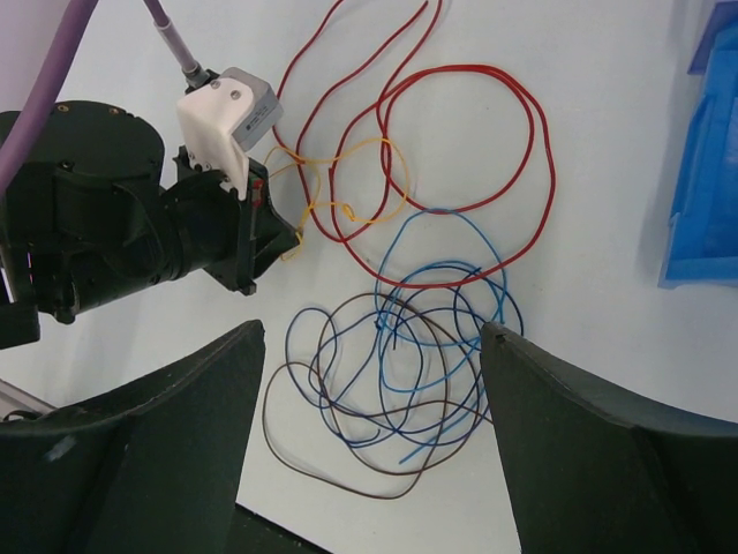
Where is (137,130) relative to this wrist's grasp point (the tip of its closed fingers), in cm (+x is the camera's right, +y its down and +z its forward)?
(-12.2, -9.4, 8.3)

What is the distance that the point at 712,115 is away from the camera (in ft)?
0.848

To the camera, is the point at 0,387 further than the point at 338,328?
Yes

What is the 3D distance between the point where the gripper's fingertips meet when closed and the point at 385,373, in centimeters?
23.6

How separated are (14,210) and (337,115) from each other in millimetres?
292

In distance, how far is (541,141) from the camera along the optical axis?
0.351 metres

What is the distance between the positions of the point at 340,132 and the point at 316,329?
18.8cm

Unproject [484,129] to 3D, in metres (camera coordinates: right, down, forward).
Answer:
(0.091, -0.124, 0.371)

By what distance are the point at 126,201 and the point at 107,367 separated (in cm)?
37.6

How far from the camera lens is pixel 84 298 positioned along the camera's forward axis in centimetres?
25.2

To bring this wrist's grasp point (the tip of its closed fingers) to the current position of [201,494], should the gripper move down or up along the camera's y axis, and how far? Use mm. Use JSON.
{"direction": "down", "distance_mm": 29}

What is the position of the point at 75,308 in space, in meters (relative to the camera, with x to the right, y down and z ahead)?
(-0.169, 0.016, 0.253)

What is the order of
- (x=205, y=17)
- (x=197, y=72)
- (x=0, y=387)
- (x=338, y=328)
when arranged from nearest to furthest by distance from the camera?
(x=197, y=72), (x=338, y=328), (x=205, y=17), (x=0, y=387)

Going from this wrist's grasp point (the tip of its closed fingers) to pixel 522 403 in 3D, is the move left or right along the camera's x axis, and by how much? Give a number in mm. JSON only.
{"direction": "right", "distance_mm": 36}

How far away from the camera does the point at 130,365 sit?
1.654 ft

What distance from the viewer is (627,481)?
6.2cm

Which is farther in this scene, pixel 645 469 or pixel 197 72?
pixel 197 72

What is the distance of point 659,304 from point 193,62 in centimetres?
34.2

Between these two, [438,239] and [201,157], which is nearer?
[201,157]

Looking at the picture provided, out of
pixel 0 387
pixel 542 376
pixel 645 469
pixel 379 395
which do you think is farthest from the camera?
pixel 0 387

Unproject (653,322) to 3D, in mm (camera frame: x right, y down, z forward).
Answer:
(189, 29, 303)

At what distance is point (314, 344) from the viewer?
1.345 feet

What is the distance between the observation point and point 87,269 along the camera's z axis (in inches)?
9.77

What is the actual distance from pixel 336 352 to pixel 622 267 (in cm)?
23.2

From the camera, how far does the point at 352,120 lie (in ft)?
1.398

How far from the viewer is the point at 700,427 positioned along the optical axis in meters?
0.064

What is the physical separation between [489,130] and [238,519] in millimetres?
412
